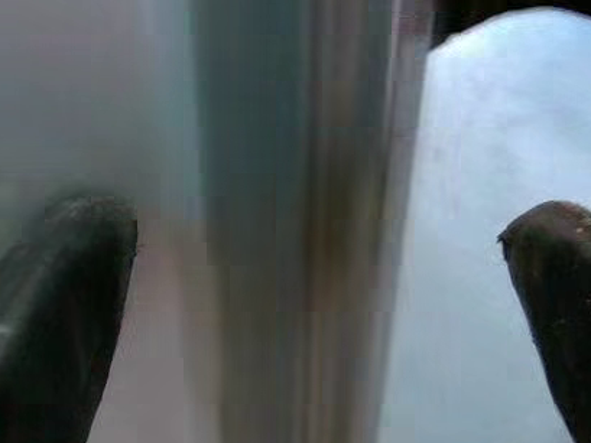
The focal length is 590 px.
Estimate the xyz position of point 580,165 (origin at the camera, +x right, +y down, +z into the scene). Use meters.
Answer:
(0.200, -0.040, 0.412)

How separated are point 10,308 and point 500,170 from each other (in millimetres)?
419

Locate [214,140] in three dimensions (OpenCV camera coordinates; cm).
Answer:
(-1.4, -1.4, 10.0)

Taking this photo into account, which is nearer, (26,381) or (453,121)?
(26,381)

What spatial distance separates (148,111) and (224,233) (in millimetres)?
28

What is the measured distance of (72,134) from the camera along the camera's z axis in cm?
9.2

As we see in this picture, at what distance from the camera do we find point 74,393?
7.6 centimetres

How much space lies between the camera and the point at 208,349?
0.405 ft

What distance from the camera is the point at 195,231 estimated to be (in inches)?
4.26

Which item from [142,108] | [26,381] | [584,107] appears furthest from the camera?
[584,107]

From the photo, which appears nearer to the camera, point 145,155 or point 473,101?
point 145,155

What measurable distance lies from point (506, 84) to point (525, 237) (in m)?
0.385

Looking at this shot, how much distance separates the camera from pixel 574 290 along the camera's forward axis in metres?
0.082

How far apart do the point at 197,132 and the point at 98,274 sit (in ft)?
0.098

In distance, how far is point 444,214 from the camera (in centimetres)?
46.0

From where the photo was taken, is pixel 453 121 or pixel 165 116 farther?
pixel 453 121

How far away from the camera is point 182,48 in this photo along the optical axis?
0.303 feet

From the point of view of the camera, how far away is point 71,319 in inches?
2.94

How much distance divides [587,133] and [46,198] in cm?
40.6

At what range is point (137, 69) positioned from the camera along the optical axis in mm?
91

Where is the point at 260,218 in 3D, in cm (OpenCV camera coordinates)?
(-0.7, -0.1, 11.3)

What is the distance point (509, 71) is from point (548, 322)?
401mm

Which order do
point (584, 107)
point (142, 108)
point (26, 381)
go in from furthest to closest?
point (584, 107)
point (142, 108)
point (26, 381)
